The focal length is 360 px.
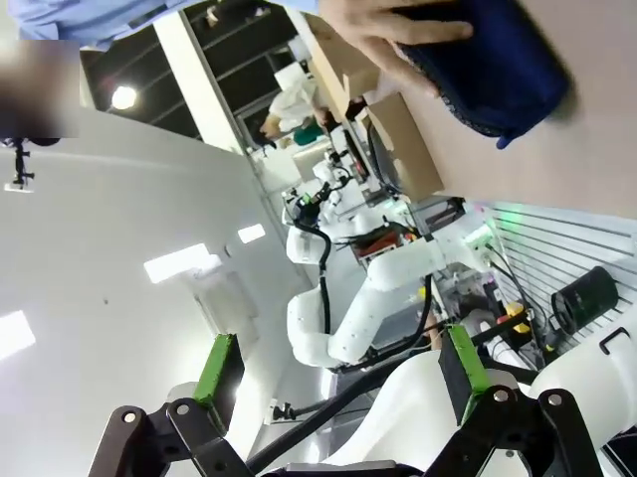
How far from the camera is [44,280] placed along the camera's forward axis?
1622 mm

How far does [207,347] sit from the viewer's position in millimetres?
2948

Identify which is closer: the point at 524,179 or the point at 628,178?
the point at 628,178

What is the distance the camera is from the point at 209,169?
4.770 meters

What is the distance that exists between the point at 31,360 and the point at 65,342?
10.84 inches

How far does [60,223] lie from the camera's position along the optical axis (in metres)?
1.900

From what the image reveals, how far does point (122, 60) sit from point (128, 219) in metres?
5.475

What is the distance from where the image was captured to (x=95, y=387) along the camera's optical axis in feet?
5.461

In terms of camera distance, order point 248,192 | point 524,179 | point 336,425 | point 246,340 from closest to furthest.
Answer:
point 524,179 < point 246,340 < point 336,425 < point 248,192

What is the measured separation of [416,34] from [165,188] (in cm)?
360.6

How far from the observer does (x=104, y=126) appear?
2.731 metres

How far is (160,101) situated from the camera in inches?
255.33

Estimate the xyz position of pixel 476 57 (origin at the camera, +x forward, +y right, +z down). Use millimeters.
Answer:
(235, 122, -146)

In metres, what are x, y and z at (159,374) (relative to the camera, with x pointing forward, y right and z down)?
(2.240, -1.095, 0.891)

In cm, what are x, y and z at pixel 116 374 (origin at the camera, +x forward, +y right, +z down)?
(186.8, -121.9, 78.0)

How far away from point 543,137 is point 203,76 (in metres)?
7.464

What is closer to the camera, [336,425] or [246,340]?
[246,340]

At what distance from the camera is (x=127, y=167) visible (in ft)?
9.527

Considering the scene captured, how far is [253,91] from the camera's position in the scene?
22.349ft

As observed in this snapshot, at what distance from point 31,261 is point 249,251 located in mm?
3354

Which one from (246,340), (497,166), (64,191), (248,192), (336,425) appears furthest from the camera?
(248,192)

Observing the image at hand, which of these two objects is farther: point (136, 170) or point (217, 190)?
point (217, 190)

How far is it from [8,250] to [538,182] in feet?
7.211
